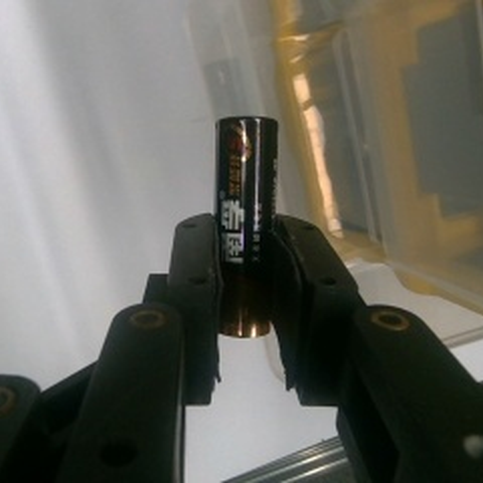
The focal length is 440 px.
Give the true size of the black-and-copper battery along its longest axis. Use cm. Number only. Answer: 5.2
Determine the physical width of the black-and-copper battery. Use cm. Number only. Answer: 1.3
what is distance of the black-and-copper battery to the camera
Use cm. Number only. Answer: 9.7
